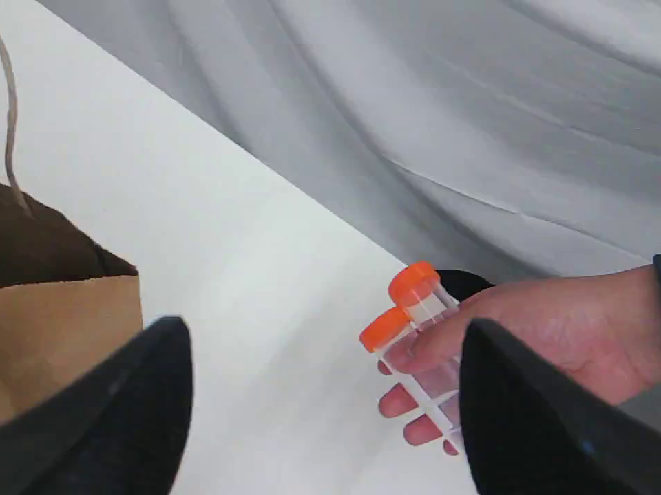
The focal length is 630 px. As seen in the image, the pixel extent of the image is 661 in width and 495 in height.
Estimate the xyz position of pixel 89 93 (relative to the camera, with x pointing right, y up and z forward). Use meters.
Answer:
(-0.267, 0.171, 0.687)

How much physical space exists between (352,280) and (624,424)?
543 millimetres

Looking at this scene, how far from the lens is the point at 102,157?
0.64m

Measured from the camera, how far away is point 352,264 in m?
0.64

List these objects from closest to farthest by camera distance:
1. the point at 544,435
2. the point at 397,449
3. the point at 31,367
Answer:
1. the point at 544,435
2. the point at 31,367
3. the point at 397,449

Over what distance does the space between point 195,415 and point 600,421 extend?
46.6 cm

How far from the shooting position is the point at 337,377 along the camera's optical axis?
558mm

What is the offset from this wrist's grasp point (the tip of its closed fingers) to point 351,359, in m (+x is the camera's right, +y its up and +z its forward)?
(0.019, -0.079, 0.451)

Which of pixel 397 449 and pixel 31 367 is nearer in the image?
pixel 31 367

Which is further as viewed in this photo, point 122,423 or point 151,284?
point 151,284

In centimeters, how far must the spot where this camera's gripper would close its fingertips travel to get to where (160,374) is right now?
3.5

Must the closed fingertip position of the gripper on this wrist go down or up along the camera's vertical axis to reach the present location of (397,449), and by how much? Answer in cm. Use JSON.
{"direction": "down", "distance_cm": 14.5}

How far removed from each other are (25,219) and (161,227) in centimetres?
31.2

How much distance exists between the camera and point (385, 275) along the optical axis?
638 millimetres

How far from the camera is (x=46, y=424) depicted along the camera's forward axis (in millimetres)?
78

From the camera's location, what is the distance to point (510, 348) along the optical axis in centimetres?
10.5

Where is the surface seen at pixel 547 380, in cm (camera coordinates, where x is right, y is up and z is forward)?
(3.2, -1.9, 9.4)

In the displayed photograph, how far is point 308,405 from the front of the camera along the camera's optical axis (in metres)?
0.54

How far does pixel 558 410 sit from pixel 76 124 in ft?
2.17

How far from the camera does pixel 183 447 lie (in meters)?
0.12

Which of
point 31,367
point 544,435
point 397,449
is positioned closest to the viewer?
point 544,435

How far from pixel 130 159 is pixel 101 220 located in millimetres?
84

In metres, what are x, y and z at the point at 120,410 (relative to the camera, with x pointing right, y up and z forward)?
(-0.028, -0.022, 0.085)

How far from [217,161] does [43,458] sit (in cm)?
62.2

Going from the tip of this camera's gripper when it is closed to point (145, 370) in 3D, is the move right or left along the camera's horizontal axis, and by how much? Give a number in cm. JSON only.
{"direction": "left", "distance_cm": 2.7}

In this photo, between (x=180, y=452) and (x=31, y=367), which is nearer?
(x=180, y=452)

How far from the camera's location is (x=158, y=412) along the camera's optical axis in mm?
100
